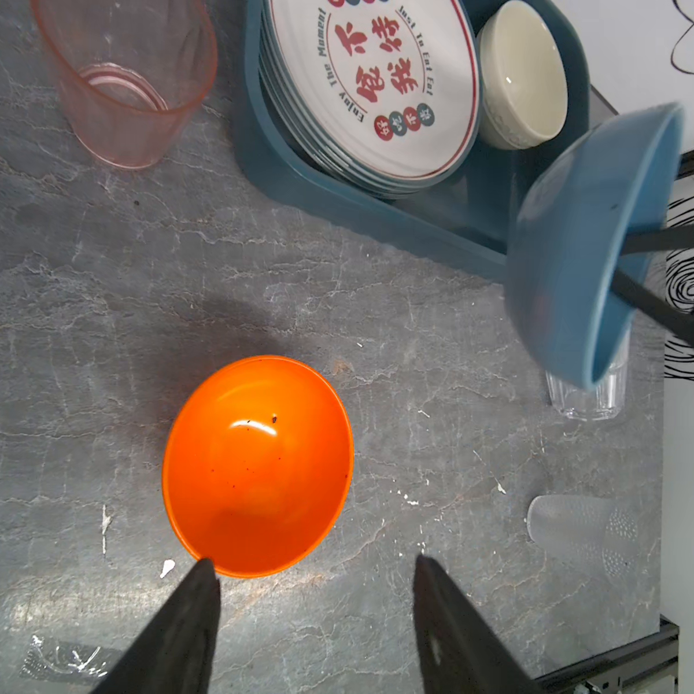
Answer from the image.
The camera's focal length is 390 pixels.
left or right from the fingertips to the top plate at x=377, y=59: right
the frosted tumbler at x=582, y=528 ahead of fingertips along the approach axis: 19.8 cm
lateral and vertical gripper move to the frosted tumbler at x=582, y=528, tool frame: 25.8 cm right; 22.0 cm down
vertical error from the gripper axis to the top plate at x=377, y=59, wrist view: 14.4 cm up
